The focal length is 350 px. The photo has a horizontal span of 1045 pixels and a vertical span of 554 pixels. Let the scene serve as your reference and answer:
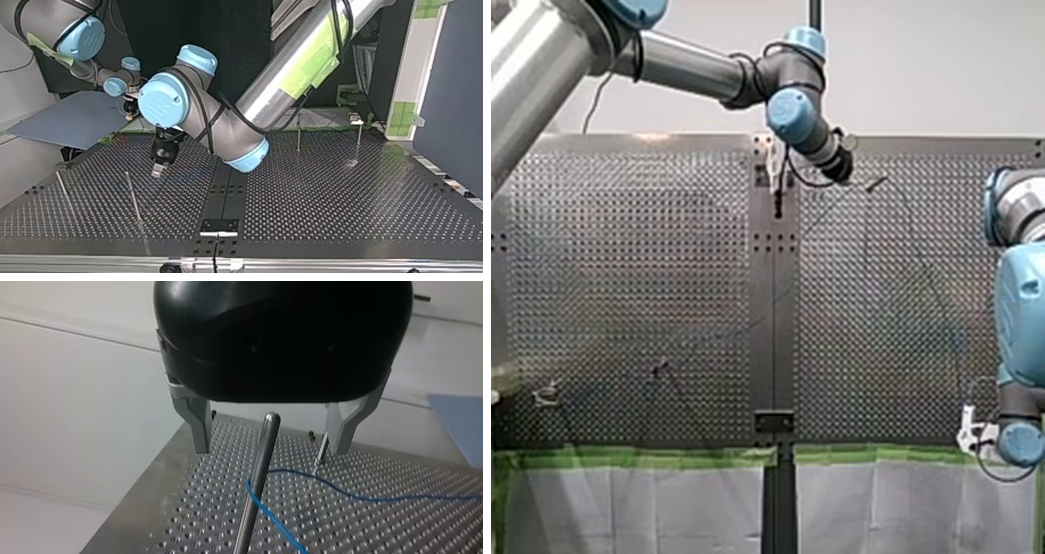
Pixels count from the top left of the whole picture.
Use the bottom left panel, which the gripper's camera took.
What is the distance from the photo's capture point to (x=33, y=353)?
3.937ft

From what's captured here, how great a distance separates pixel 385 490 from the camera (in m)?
0.540

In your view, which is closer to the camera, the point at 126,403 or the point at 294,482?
the point at 294,482

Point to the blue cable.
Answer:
[399,498]

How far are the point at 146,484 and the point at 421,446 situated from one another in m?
1.076

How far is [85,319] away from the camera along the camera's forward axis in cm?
137.8

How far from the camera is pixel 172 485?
423 millimetres

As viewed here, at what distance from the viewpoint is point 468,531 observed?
0.473 meters

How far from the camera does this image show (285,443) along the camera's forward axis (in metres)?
0.647

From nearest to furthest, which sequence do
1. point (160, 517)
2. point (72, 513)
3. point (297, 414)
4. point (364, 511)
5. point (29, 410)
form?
point (160, 517) → point (364, 511) → point (297, 414) → point (29, 410) → point (72, 513)

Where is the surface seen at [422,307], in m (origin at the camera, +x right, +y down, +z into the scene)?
(0.655, -0.445, 1.280)

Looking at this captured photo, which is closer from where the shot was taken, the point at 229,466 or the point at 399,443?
the point at 229,466

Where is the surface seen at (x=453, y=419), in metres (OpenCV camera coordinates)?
(0.642, -0.028, 1.071)

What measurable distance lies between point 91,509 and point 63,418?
15.65 inches

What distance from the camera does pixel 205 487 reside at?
1.442 feet

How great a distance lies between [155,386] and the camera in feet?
3.956

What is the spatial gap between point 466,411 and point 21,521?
1610 mm

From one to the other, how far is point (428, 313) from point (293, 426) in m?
0.664
